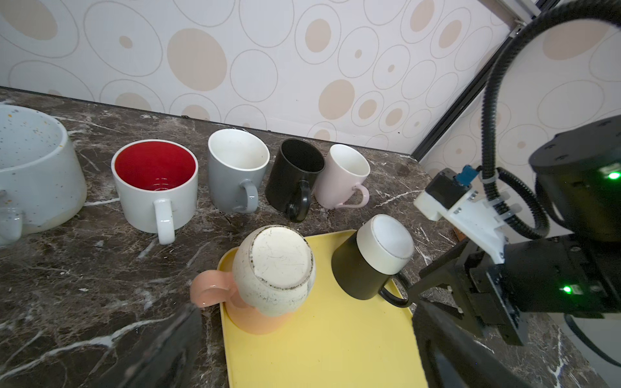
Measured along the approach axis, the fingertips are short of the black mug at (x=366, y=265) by 160 mm.
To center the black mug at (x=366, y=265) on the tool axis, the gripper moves 82 mm right and 124 mm down.
